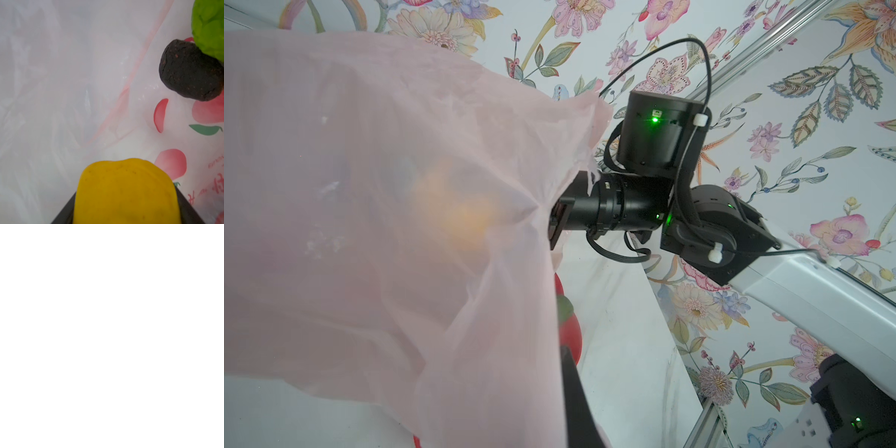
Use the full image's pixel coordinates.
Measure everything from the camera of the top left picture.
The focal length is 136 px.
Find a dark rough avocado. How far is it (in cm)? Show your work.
Pixel: (191, 71)
Edges: (162, 54), (223, 89)
Size in pixels = sqrt((223 - 162)^2 + (89 - 54)^2) = 70 px
Real size: about 7.8 cm
Depth = focal length * real size / size in pixels = 136 * 7.8 / 70 = 15.2 cm
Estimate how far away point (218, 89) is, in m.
0.146
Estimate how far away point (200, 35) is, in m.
0.121
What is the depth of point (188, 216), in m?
0.081
